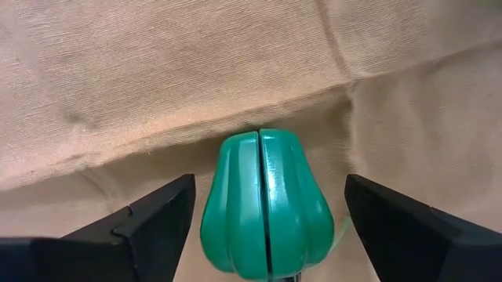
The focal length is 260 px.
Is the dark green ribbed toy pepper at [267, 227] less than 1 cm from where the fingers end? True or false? false
